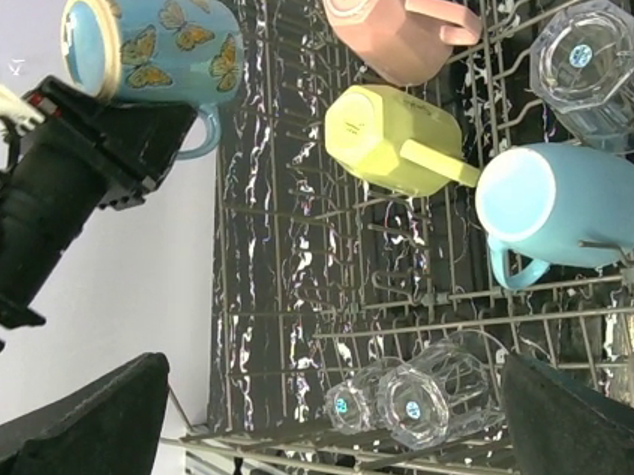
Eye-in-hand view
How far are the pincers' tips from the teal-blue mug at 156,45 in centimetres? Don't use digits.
Thirty-five centimetres.
